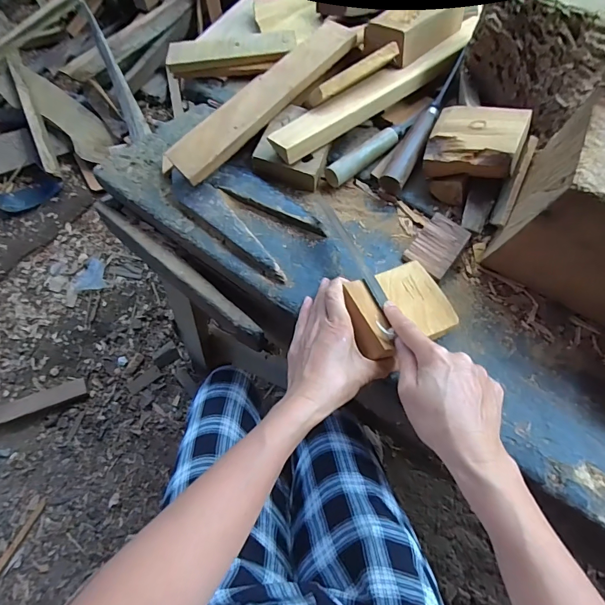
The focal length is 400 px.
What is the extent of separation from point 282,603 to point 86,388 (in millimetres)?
912

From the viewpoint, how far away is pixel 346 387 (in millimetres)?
367

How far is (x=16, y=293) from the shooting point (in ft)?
3.803

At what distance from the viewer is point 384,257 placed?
0.499m

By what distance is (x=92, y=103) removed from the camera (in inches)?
50.85

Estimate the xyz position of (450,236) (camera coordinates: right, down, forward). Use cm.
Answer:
(17.8, -7.9, 47.5)

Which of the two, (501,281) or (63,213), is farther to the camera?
(63,213)

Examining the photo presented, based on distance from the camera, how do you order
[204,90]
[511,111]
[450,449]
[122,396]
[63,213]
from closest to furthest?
[450,449], [511,111], [204,90], [122,396], [63,213]

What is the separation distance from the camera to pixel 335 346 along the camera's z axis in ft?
1.244

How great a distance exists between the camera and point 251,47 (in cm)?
61.2

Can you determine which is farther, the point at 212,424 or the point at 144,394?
the point at 144,394

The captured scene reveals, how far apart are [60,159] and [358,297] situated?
1294mm

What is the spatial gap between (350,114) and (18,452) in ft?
3.695

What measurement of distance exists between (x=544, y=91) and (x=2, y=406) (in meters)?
1.341

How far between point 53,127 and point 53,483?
1073 millimetres

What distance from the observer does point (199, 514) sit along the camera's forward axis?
0.901 ft

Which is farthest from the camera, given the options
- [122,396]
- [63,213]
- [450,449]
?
[63,213]

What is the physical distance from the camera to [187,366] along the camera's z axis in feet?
3.621

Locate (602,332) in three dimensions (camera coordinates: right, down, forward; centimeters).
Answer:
(33.7, 3.4, 44.4)

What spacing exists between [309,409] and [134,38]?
147.6 cm

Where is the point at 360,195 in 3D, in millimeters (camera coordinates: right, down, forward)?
(79, -146, 540)

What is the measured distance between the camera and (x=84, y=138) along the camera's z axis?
1.271 meters
